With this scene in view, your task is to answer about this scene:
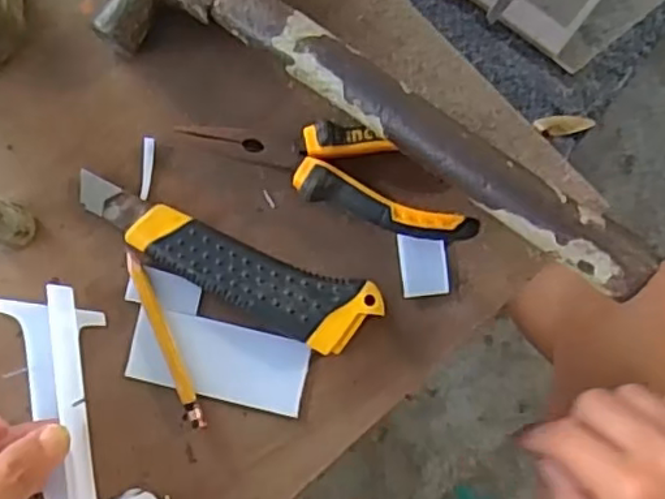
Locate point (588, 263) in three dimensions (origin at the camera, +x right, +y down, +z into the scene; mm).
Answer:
(114, 6, 348)

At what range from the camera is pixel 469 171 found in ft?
1.162

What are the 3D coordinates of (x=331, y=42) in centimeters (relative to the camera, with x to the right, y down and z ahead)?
(-0.2, -10.3, 36.5)

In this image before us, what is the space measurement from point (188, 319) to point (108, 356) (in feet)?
0.157

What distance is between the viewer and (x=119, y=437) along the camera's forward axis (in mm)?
380

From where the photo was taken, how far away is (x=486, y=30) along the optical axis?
1.979 feet

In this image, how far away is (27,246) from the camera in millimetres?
382

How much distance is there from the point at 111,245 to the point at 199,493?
0.450 feet

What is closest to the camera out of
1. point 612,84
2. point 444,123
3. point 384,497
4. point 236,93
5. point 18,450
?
point 18,450

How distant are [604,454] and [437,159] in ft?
0.539

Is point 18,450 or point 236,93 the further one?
point 236,93

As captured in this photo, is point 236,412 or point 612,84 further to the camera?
point 612,84

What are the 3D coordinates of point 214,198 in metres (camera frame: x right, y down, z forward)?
(-0.064, -0.027, 0.389)

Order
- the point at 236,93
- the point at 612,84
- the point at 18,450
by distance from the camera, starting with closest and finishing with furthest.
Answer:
1. the point at 18,450
2. the point at 236,93
3. the point at 612,84

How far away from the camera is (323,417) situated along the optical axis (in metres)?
0.386

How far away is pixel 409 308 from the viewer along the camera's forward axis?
0.390 metres

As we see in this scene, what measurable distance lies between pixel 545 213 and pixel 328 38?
13.3cm

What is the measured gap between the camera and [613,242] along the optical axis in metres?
0.346

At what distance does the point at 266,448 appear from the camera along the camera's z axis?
0.381m

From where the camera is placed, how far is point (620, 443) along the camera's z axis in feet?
1.245

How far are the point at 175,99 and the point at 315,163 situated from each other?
87 millimetres

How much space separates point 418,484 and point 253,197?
85.4cm
